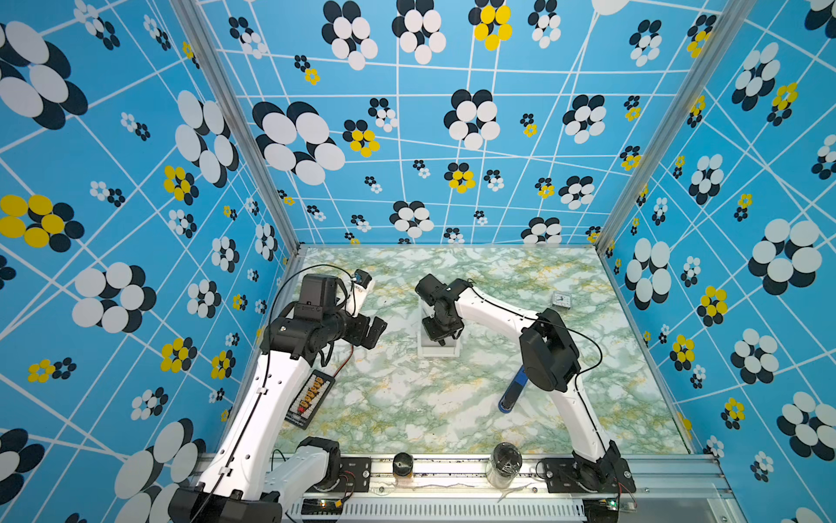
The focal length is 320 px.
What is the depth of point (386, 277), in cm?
113.7
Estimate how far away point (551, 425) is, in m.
0.823
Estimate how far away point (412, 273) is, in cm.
114.3
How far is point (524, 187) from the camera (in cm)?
107.8
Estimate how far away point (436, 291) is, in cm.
78.8
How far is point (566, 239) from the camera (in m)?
1.250
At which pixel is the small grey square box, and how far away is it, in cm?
(562, 299), 104.1 cm
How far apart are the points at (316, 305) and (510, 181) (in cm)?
78.3
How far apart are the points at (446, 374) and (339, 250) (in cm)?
62.0
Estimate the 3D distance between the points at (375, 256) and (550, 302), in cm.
63.6
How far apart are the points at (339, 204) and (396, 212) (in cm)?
20.2
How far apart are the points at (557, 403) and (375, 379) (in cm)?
48.8
